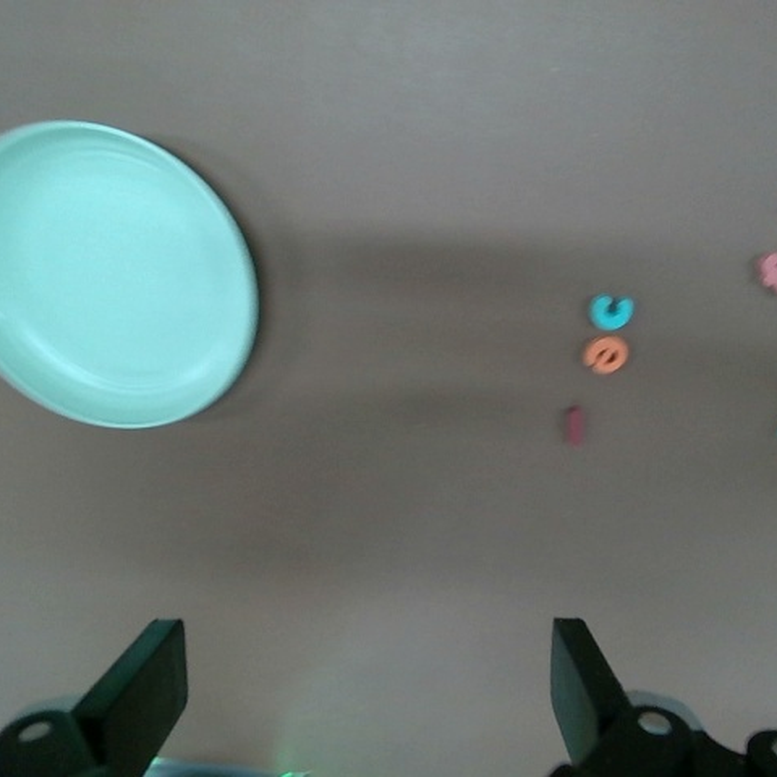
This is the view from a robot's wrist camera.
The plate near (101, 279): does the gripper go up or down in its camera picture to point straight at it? up
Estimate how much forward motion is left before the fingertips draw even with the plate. 26.5 cm
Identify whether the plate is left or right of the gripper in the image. left
